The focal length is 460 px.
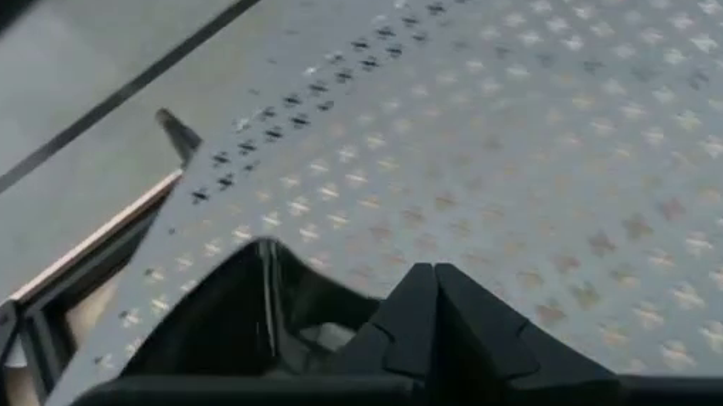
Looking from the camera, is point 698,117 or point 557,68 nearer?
point 698,117

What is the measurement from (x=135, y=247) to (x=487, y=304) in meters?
0.326

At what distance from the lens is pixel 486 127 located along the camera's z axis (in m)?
0.159

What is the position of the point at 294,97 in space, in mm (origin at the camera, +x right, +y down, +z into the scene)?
(-26, -42, 186)

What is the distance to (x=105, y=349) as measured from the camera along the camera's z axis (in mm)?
159

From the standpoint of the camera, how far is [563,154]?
0.484 feet

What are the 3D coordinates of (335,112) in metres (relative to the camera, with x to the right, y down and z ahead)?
(-0.009, -0.035, 0.178)

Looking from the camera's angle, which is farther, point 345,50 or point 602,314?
point 345,50

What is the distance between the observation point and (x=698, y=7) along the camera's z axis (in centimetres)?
15.5

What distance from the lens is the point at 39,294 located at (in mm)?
343

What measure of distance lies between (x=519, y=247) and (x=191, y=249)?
0.113 meters

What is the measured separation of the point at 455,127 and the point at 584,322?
0.077 m

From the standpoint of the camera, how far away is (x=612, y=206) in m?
0.135

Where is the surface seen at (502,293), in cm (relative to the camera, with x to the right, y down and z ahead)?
(4.2, 2.7, 13.4)

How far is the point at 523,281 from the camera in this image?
13.4 centimetres

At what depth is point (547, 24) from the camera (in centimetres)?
16.9

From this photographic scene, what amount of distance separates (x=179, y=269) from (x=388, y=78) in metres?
0.104

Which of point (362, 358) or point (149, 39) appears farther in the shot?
point (149, 39)

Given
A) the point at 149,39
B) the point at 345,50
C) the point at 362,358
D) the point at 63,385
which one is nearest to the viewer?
the point at 362,358

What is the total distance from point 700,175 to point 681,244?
2.4 centimetres

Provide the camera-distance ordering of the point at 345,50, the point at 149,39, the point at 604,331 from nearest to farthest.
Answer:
the point at 604,331
the point at 345,50
the point at 149,39

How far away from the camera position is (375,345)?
2.61 inches

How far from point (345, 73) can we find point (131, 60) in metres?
1.705
